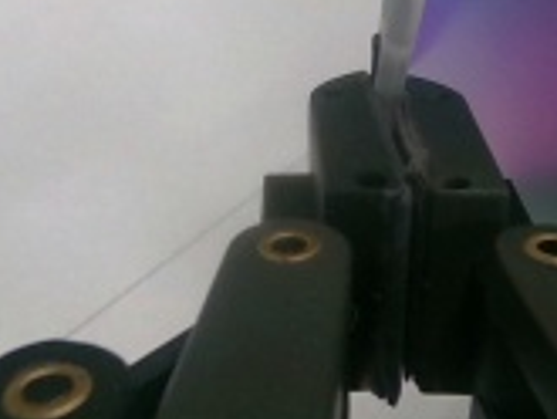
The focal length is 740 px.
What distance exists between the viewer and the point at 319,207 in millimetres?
93

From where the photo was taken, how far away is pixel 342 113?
0.359ft

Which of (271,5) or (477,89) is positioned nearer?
(477,89)

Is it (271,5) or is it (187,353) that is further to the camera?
(271,5)

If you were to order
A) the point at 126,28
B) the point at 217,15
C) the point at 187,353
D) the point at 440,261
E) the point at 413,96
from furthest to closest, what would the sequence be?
the point at 217,15 > the point at 126,28 > the point at 413,96 > the point at 440,261 > the point at 187,353

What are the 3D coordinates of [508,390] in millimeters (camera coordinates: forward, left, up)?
(81, -26, -20)

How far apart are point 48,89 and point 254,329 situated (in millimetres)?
237

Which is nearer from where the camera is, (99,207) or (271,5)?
(99,207)

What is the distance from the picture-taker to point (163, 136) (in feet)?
0.96

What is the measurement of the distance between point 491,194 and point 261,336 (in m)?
0.04

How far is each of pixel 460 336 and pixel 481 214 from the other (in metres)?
0.02

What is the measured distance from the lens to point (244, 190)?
11.59 inches

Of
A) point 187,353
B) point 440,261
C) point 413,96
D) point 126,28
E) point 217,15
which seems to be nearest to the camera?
point 187,353

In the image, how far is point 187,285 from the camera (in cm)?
26.4

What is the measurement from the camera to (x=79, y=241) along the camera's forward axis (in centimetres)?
25.6

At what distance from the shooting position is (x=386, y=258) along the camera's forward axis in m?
0.09

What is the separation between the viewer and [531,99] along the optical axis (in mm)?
134

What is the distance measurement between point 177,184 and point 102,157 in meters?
0.03

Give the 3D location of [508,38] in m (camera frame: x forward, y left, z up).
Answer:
(0.119, -0.038, 0.028)

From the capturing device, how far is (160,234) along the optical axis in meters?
0.27

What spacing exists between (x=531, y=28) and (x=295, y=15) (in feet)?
0.84

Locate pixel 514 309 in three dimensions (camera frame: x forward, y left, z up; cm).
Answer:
(7.2, -2.4, -1.0)
